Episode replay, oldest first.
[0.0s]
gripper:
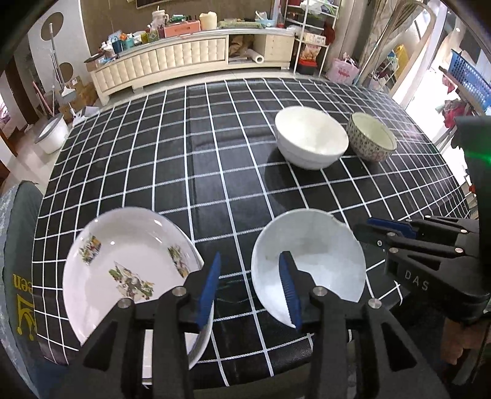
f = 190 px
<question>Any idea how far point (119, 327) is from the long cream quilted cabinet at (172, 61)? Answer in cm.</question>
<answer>About 162.6 centimetres.</answer>
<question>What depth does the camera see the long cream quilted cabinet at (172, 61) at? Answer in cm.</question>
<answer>About 104.5 centimetres.</answer>
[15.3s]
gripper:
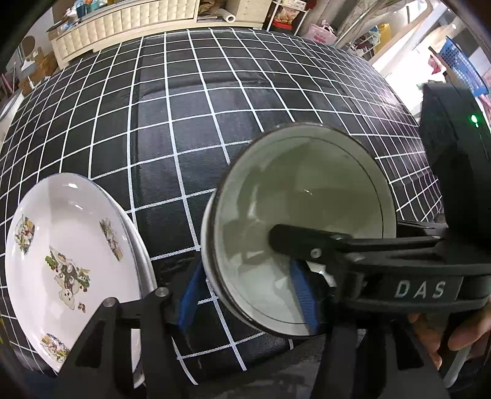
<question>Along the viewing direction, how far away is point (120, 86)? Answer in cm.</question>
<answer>About 18.0 centimetres.</answer>
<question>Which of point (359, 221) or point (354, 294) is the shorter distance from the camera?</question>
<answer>Point (354, 294).</answer>
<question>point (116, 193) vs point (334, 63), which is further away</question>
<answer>Point (334, 63).</answer>
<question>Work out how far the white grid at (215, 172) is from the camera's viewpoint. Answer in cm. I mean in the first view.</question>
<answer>About 25.9 centimetres.</answer>
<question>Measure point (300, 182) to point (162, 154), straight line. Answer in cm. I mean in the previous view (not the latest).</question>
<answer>About 21.8 centimetres.</answer>
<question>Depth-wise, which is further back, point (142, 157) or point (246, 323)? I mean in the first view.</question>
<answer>Point (142, 157).</answer>
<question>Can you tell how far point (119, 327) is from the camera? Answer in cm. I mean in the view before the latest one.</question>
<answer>About 5.0 centimetres.</answer>
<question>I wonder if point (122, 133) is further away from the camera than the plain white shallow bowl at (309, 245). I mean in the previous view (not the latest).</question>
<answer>Yes.</answer>
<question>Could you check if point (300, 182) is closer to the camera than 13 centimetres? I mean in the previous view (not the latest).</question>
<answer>No.</answer>
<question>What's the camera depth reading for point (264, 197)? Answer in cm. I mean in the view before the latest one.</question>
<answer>About 24.4 centimetres.</answer>
